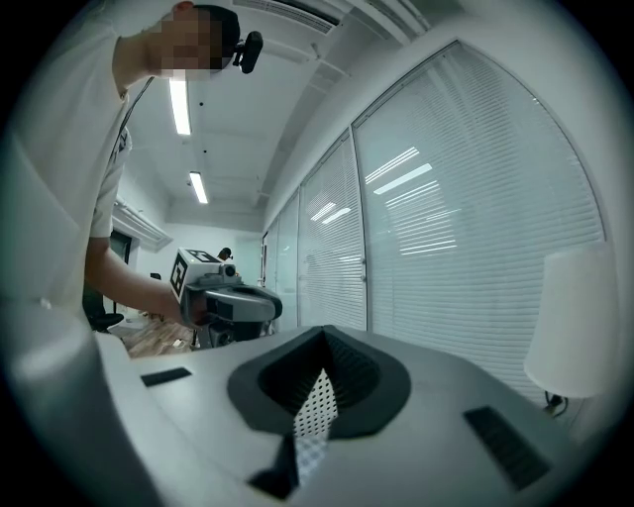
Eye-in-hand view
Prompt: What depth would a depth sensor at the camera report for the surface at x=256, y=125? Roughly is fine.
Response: 1.8 m

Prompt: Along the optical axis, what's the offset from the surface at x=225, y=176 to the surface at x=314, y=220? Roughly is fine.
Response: -1.4 m

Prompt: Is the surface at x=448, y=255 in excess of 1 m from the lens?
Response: No

